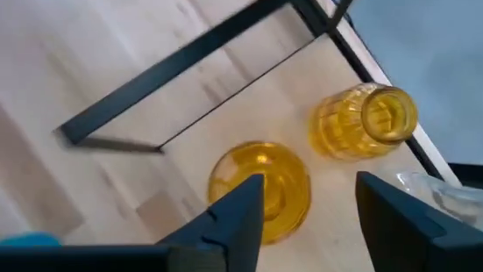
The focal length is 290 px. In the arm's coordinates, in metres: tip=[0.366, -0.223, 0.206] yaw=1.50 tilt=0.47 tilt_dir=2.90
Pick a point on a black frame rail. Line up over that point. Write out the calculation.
Black frame rail: at (74, 131)
Spot straight below the gripper: (290, 177)
Gap right in the picture ≈ -0.104 m
Gap up in the picture ≈ 0.023 m
Picture right, in the arm's axes = (cos(yaw), sin(yaw)) = (cos(1.50), sin(1.50)) = (0.071, 0.997)
Picture up, in the arm's axes = (-sin(yaw), cos(yaw)) = (-0.997, 0.071)
Move = gap right × picture right + gap up × picture up = -0.104 × (0.071, 0.997) + 0.023 × (-0.997, 0.071) = (-0.030, -0.102) m
Goal = tip + move = (0.366, -0.223) + (-0.030, -0.102) = (0.336, -0.325) m
Length of the move = √((-0.030)² + (-0.102)²) = 0.106 m
Already lined up (within 0.02 m)? 0.106 ≥ 0.02, so no
